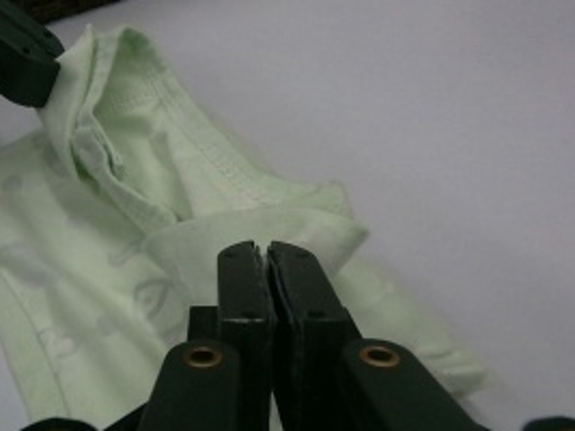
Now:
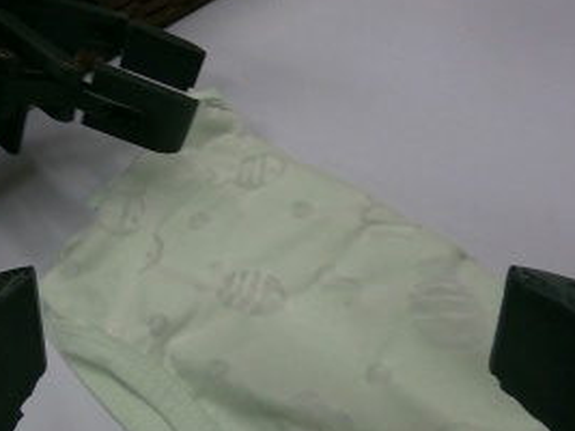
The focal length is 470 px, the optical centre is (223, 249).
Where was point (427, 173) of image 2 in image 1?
[397, 145]
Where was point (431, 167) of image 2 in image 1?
[402, 141]
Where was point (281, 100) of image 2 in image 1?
[279, 62]
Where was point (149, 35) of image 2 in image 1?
moved
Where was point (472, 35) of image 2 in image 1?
[463, 40]
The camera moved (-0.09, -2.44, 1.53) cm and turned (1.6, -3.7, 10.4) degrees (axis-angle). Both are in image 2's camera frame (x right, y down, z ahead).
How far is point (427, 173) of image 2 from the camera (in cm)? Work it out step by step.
In image 1: (397, 145)
Lens distortion: small
Corrected for the turn = (397, 145) rotated by (-1.6, 3.7, -10.4) degrees = (410, 123)
Shift in y = 123 - 173 = -50 px
Pixels from centre = 123 - 249 = -126 px
Depth = (focal length × move down - pixels from centre × move ahead) / shift = (470 × (-2.44) - (-126) × 1.53) / (-50) = (-1146.8 - (-192.78)) / (-50) = -954.02 / (-50) = 19.1 cm
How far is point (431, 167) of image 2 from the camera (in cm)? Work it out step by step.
In image 1: (402, 141)
Lens distortion: small
Corrected for the turn = (402, 141) rotated by (-1.6, 3.7, -10.4) degrees = (414, 118)
Shift in y = 118 - 167 = -49 px
Pixels from centre = 118 - 249 = -131 px
Depth = (focal length × move down - pixels from centre × move ahead) / shift = (470 × (-2.44) - (-131) × 1.53) / (-49) = (-1146.8 - (-200.43)) / (-49) = -946.37 / (-49) = 19.3 cm
